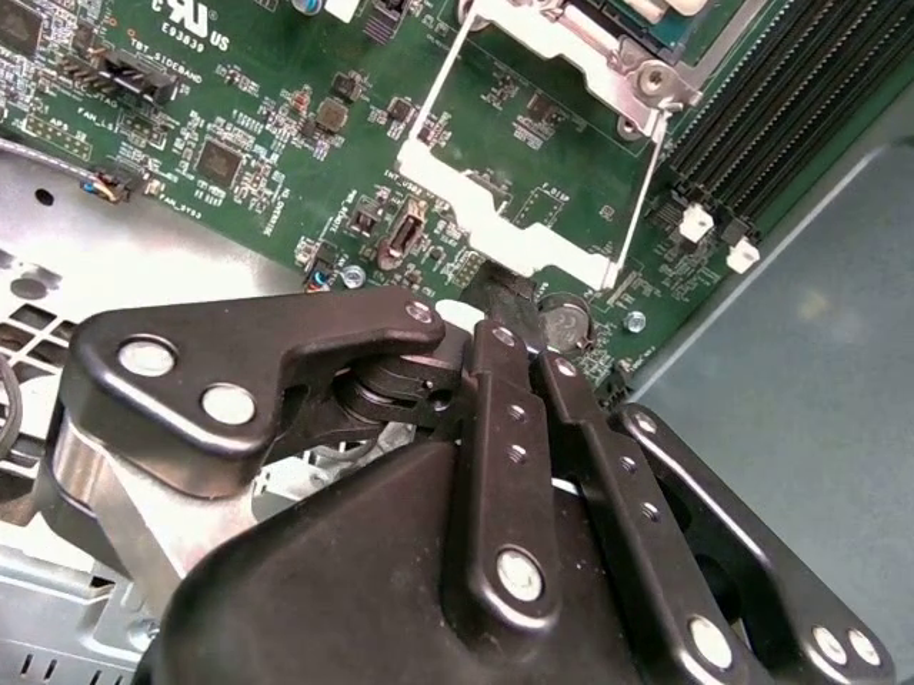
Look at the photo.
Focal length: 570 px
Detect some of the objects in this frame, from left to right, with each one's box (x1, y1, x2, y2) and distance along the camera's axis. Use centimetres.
1. green circuit board: [0, 0, 907, 382]; 16.6 cm
2. metal cpu bracket: [397, 0, 700, 291]; 15.7 cm
3. black memory slot: [668, 0, 831, 177]; 15.3 cm
4. black memory slot: [690, 7, 858, 204]; 16.0 cm
5. black memory slot: [708, 3, 900, 206]; 16.0 cm
6. black memory slot: [738, 16, 914, 217]; 17.8 cm

